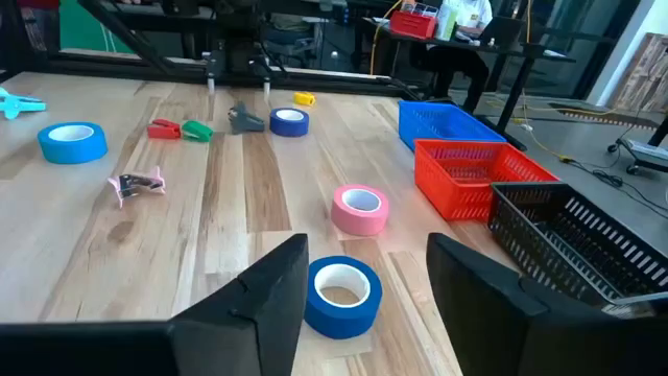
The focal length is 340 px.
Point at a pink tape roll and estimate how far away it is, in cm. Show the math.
Location: (360, 205)
Edges: (331, 210), (388, 210)
Size in pixels = 388 − 331 = 57 px
Physical size ≈ 6.0 cm
Distance from the camera = focal length × physical size ÷ size in pixels = 340 × 6.0 ÷ 57 = 35.8 cm
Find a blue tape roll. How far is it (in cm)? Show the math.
Location: (339, 320)
Edges: (340, 339), (347, 257)
Size in pixels = √((347 − 340)² + (339 − 257)²) = 82 px
Physical size ≈ 6.3 cm
Distance from the camera = focal length × physical size ÷ size in pixels = 340 × 6.3 ÷ 82 = 26.1 cm
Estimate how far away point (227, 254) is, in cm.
30.3
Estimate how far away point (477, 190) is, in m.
0.366
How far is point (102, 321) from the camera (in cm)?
23.2
